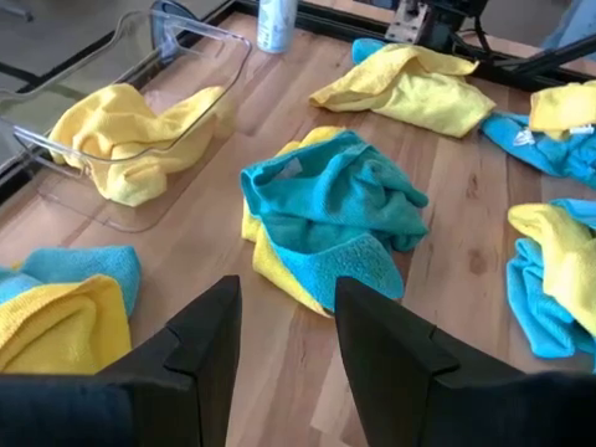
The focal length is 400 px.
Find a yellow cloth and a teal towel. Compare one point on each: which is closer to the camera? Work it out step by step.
Yellow cloth: at (406, 85), depth ≈ 56.1 cm
Teal towel: at (334, 199), depth ≈ 37.5 cm
Depths: 37.5 < 56.1
Answer: teal towel
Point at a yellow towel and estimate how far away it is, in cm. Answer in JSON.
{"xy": [574, 247], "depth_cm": 35.6}
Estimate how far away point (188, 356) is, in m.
0.063
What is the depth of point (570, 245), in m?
0.360
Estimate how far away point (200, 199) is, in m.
0.440
